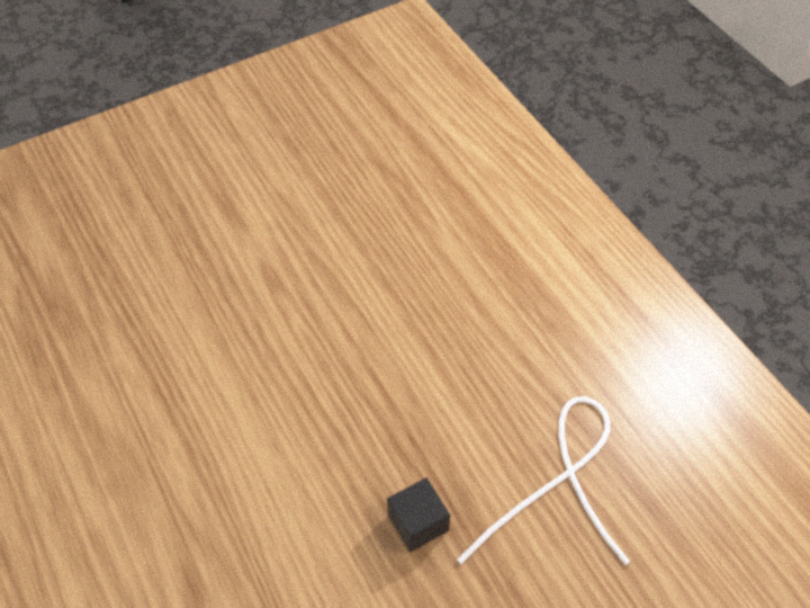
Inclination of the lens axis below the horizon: 55 degrees
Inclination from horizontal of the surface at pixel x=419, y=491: 0 degrees
